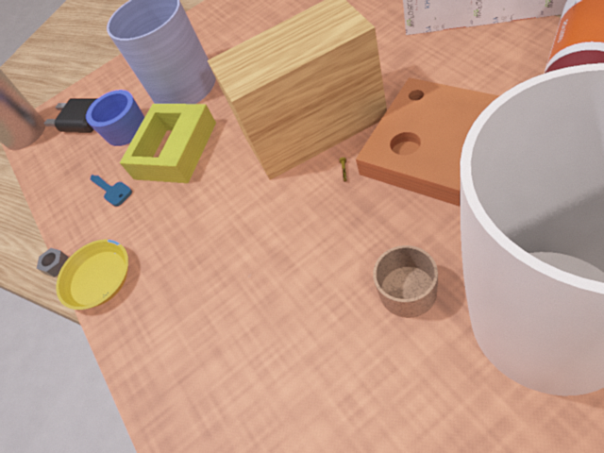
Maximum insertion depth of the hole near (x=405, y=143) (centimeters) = 1.0 centimeters
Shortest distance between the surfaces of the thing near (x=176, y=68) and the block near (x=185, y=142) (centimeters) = 1.3 centimeters
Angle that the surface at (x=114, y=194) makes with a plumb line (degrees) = 89 deg
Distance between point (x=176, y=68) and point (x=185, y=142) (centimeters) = 7.5 centimeters
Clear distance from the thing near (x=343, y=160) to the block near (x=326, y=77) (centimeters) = 1.8 centimeters
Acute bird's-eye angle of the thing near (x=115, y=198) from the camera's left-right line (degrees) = 40 deg
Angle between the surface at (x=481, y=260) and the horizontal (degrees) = 89 deg
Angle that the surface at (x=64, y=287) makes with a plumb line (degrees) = 31 deg
